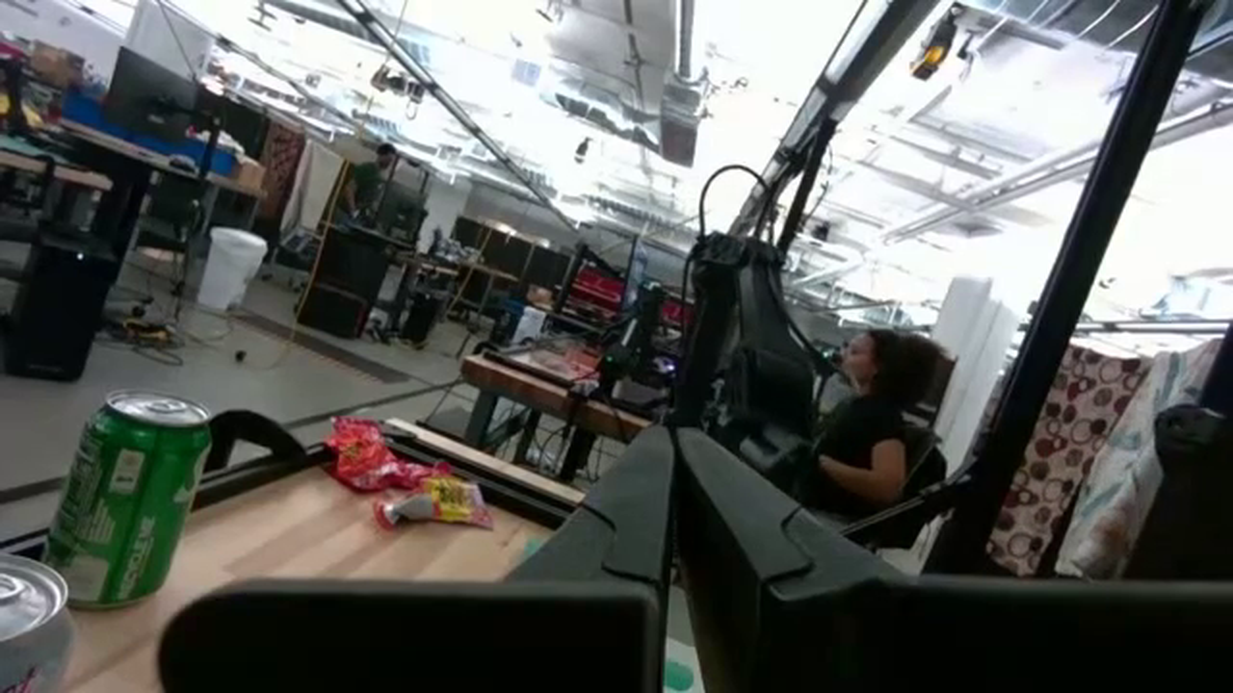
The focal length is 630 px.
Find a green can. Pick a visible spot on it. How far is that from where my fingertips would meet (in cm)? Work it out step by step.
Where the fingertips would meet: at (678, 461), depth ~ 11.0 cm
Green can: at (143, 449), depth ~ 36.0 cm
Forward = object depth - fingertip depth = 36.0 - 11.0 = 25.0 cm
Right of the fingertips ~ -28.8 cm
Down from the fingertips ~ 3.8 cm
Straight-line distance = sqrt(forward**2 + right**2 + down**2) = sqrt(25.0**2 + (-28.8)**2 + 3.8**2) = 38.3 cm
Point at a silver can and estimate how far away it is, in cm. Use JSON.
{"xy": [35, 626], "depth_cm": 19.6}
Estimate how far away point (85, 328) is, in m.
2.795
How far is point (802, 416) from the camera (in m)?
0.585
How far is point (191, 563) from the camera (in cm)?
44.6
